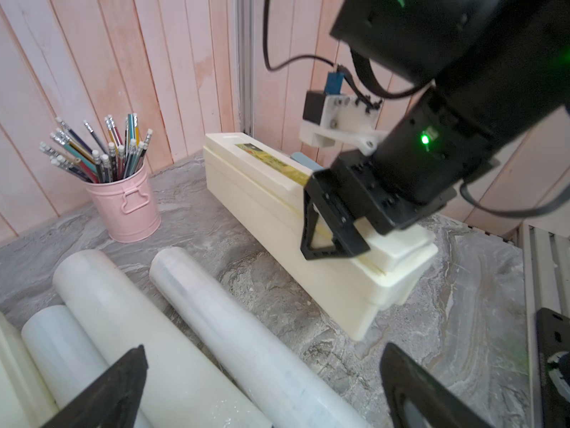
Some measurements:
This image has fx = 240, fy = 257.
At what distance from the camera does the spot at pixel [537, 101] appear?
Roughly 12.4 centimetres
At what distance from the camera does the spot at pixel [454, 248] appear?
Roughly 45.5 centimetres
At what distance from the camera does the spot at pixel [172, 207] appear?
Roughly 46.7 centimetres
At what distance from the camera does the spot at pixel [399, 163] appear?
Roughly 17.7 centimetres
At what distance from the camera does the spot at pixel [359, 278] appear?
Roughly 20.1 centimetres
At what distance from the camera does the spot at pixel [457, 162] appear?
Roughly 15.3 centimetres
